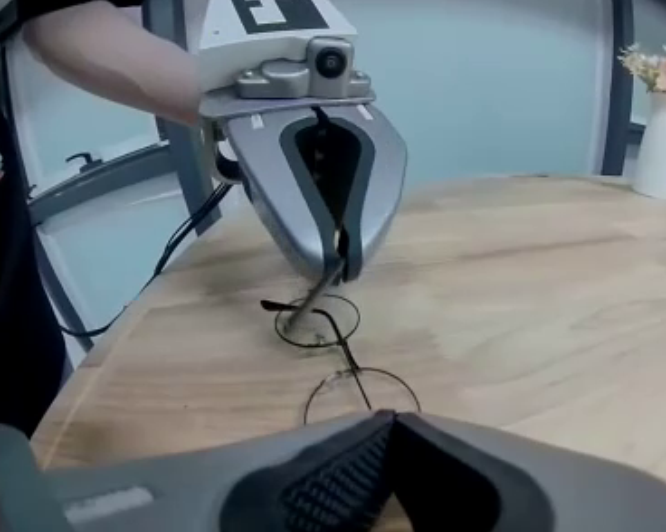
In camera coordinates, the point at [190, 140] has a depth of 84.3 centimetres.
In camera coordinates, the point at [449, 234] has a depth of 30.0 centimetres.
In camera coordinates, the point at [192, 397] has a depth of 14.9 centimetres.
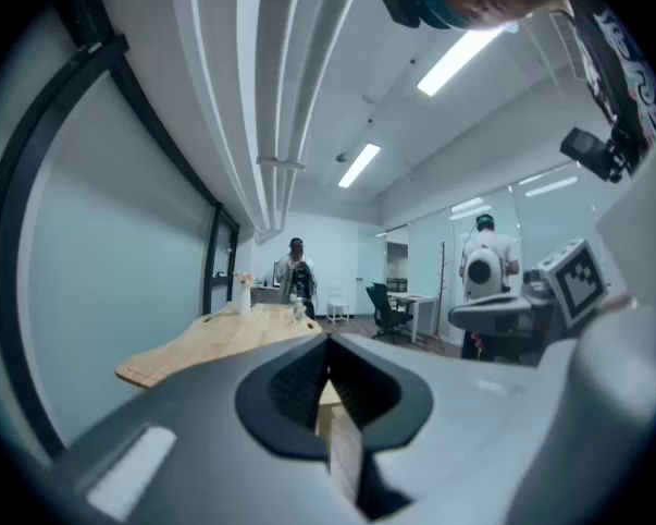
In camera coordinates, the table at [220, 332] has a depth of 71.2 centimetres.
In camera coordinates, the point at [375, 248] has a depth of 492.0 centimetres.
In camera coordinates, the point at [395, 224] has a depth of 447.7 centimetres.
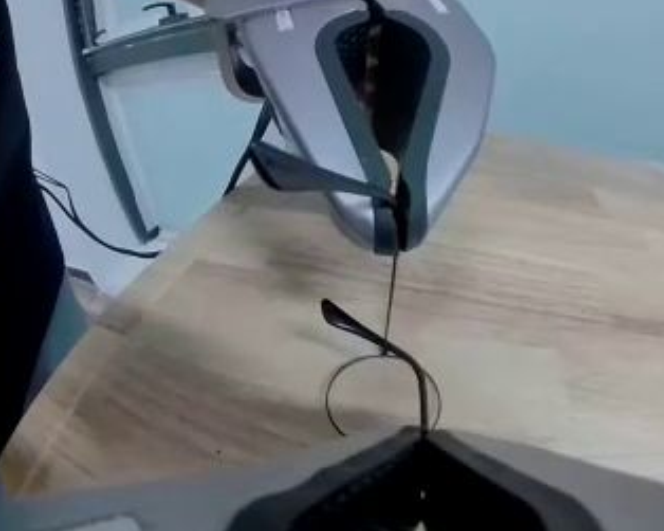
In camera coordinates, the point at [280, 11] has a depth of 11.2 centimetres.
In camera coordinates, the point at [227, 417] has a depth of 15.2 centimetres.
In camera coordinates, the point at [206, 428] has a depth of 14.8 centimetres.
